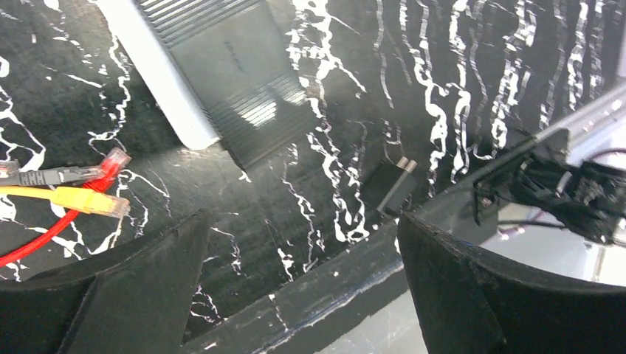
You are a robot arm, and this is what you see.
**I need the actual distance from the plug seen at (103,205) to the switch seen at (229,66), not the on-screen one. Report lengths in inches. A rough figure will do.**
Best guess: 4 inches.

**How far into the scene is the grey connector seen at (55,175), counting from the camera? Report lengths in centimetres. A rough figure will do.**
Depth: 20 centimetres.

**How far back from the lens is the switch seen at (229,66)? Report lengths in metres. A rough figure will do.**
The depth is 0.19 metres.

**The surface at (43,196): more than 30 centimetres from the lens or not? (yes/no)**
No.

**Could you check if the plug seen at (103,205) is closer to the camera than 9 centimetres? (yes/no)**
No.

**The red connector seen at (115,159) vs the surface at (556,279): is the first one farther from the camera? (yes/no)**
Yes.

